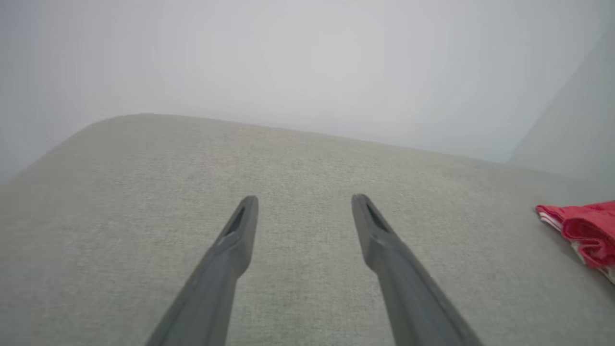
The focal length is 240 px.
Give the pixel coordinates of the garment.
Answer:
(584, 228)

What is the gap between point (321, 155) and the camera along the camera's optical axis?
34.1 centimetres

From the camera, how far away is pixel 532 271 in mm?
224

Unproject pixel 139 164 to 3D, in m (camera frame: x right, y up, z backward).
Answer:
(-0.195, -0.002, -0.276)

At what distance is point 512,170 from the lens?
0.418 meters

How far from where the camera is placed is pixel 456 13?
0.470m

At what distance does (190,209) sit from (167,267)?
0.061m

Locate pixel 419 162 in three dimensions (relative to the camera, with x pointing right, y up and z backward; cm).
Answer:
(18.4, 0.2, -37.5)

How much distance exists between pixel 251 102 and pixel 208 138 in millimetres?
233

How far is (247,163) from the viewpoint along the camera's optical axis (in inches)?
11.78

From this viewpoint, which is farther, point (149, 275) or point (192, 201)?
point (192, 201)

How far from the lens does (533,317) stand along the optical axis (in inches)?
7.39

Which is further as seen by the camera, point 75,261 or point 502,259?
point 502,259

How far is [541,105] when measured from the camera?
610 mm

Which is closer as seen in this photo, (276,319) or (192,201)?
(276,319)

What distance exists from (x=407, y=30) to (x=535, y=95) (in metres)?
0.420

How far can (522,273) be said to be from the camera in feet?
0.727

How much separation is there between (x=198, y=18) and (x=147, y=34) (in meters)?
0.112
